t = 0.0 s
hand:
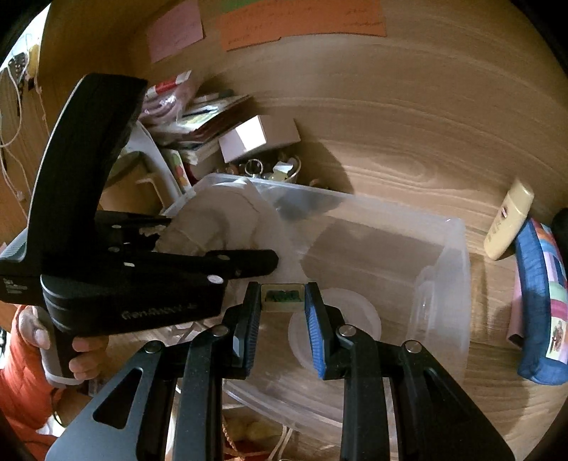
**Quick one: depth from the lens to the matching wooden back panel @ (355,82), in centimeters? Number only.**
18.2

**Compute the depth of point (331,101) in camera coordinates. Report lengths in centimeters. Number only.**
21.2

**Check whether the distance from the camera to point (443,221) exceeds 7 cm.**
Yes

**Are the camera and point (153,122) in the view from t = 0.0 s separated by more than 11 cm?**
Yes

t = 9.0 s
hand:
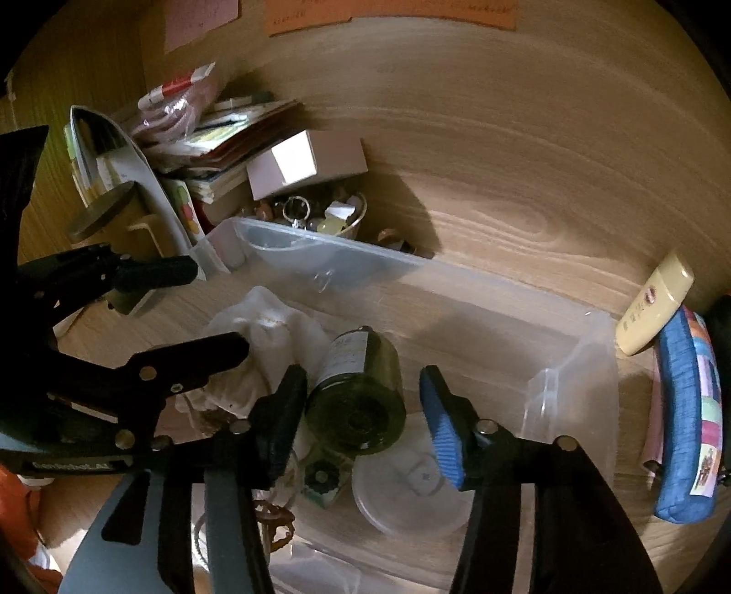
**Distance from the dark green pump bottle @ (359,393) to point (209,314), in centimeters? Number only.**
18.2

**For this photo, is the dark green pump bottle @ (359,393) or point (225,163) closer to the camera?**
dark green pump bottle @ (359,393)

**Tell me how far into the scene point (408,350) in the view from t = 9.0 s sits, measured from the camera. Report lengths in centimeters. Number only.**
19.2

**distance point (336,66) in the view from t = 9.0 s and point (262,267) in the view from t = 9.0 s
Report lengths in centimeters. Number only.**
17.9

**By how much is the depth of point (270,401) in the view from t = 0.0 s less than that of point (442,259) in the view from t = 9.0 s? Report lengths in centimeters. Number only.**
12.8

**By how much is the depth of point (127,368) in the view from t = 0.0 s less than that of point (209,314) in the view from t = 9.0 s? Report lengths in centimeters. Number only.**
17.6

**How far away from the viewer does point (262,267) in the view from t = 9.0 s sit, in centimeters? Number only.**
21.7

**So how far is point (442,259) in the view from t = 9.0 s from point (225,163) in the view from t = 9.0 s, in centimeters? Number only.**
20.7

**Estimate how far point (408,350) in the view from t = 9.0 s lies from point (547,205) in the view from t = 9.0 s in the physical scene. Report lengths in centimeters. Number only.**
15.7

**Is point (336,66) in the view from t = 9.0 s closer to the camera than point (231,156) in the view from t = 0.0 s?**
Yes

